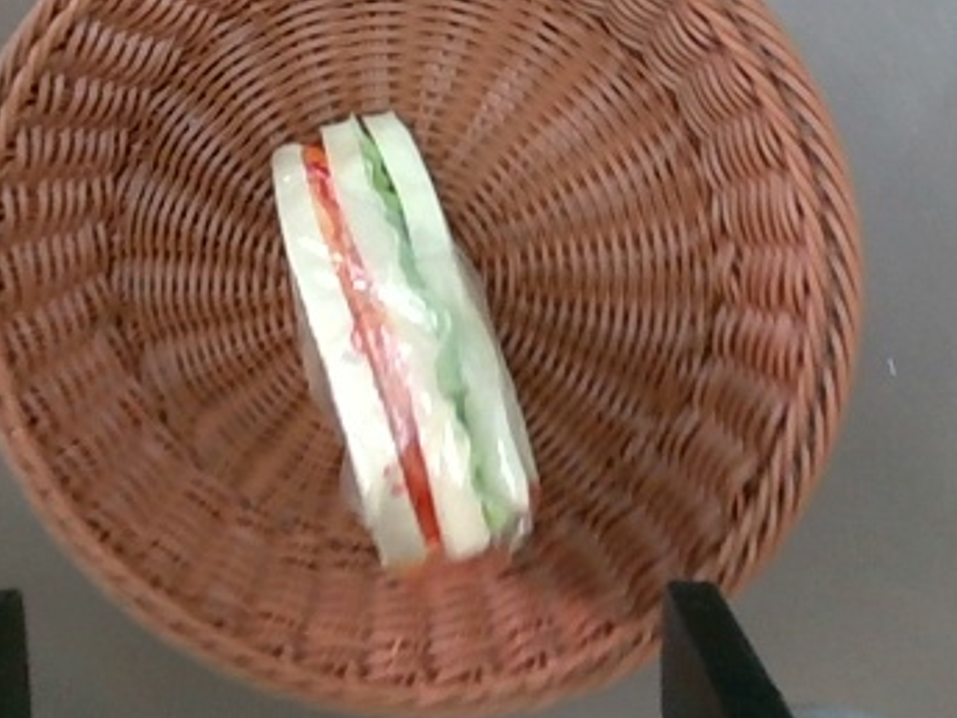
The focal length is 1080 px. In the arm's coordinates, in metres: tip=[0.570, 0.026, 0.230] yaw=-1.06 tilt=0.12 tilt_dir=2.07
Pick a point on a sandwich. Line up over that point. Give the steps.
Sandwich: pixel (401, 346)
Spot straight below the gripper: (439, 294)
Gap right in the picture ≈ -0.009 m
Gap up in the picture ≈ -0.012 m
Picture right, in the arm's axes = (cos(yaw), sin(yaw)) = (cos(-1.06), sin(-1.06)) = (0.489, -0.872)
Picture up, in the arm's axes = (-sin(yaw), cos(yaw)) = (0.872, 0.489)
Move = gap right · picture right + gap up · picture up = -0.009 · (0.489, -0.872) + (-0.012) · (0.872, 0.489) = (-0.015, 0.002) m
New position = tip + move = (0.570, 0.026) + (-0.015, 0.002) = (0.555, 0.028) m
Distance to move = √((-0.015)² + 0.002²) = 0.015 m
Lined up before the move (within 0.02 m)? 0.015 < 0.02, so yes
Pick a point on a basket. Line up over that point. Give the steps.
Basket: pixel (146, 160)
Spot straight below the gripper: (439, 294)
Gap right in the picture ≈ -0.114 m
Gap up in the picture ≈ 0.031 m
Picture right, in the arm's axes = (cos(yaw), sin(yaw)) = (cos(-1.06), sin(-1.06)) = (0.489, -0.872)
Picture up, in the arm's axes = (-sin(yaw), cos(yaw)) = (0.872, 0.489)
Move = gap right · picture right + gap up · picture up = -0.114 · (0.489, -0.872) + 0.031 · (0.872, 0.489) = (-0.029, 0.115) m
New position = tip + move = (0.570, 0.026) + (-0.029, 0.115) = (0.541, 0.141) m
Distance to move = √((-0.029)² + 0.115²) = 0.119 m
Lined up before the move (within 0.02 m)? 0.119 ≥ 0.02, so no
